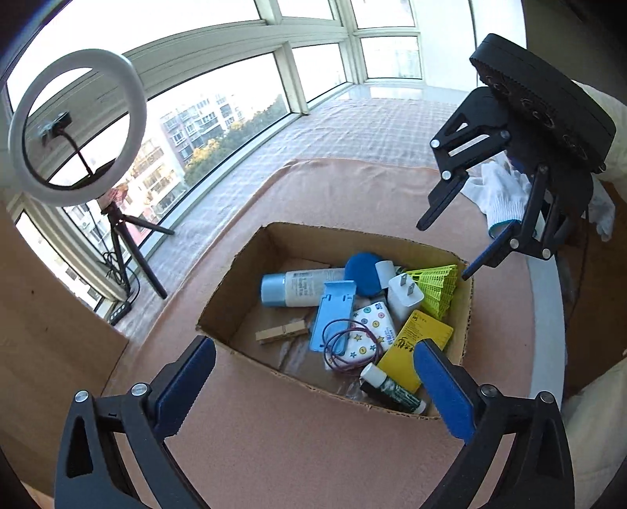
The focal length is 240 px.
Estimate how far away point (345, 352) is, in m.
0.21
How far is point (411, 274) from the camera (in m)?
0.24
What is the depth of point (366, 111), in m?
0.73
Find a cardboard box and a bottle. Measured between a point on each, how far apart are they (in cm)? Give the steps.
Cardboard box: at (234, 313), depth: about 27.4 cm
Bottle: at (294, 289), depth: about 26.2 cm
Offset across the image: about 8.1 cm
Depth offset = 27.4 - 26.2 = 1.2 cm
Total distance = sqrt(offset across the image^2 + depth offset^2) = sqrt(8.1^2 + 1.2^2) = 8.2 cm
